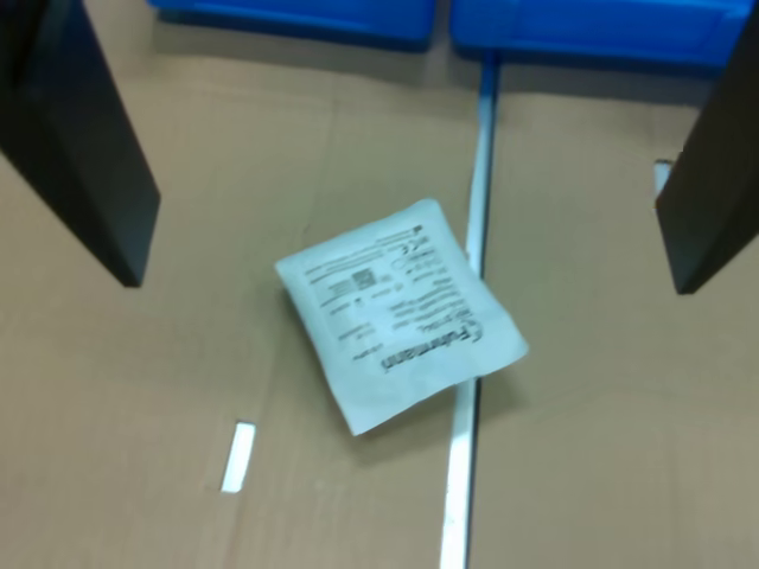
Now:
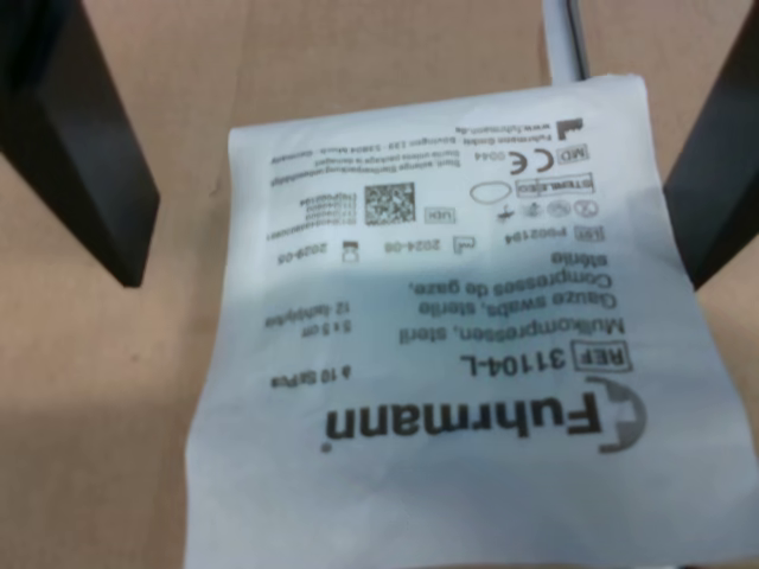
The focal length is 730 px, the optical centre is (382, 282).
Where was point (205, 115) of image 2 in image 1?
[299, 187]
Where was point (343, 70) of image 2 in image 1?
[368, 174]
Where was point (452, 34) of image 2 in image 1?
[424, 164]
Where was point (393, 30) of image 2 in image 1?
[396, 156]
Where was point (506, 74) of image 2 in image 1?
[446, 190]
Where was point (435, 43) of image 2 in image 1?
[415, 167]
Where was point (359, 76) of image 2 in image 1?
[376, 179]
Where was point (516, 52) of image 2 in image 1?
[453, 179]
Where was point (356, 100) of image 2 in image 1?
[372, 191]
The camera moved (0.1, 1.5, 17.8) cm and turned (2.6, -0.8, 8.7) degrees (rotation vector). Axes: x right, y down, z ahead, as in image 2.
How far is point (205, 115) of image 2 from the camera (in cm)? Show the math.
Match in image 1: (299, 187)
Lens distortion: small
With the camera's turn undone = (299, 187) rotated by (-2.6, 0.8, -8.7) degrees = (299, 233)
Shift in y = 233 - 115 = 118 px
Pixels from centre = 233 - 282 = -49 px
Depth = (focal length × move down - pixels from centre × move ahead) / shift = (730 × 1.5 - (-49) × 17.8) / 118 = (1095 - (-872.2)) / 118 = 1967.2 / 118 = 16.7 cm
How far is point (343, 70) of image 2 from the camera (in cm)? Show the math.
Match in image 1: (368, 174)
Lens distortion: small
With the camera's turn undone = (368, 174) rotated by (-2.6, 0.8, -8.7) degrees = (365, 210)
Shift in y = 210 - 70 = 140 px
Pixels from centre = 210 - 282 = -72 px
Depth = (focal length × move down - pixels from centre × move ahead) / shift = (730 × 1.5 - (-72) × 17.8) / 140 = (1095 - (-1281.6)) / 140 = 2376.6 / 140 = 17.0 cm
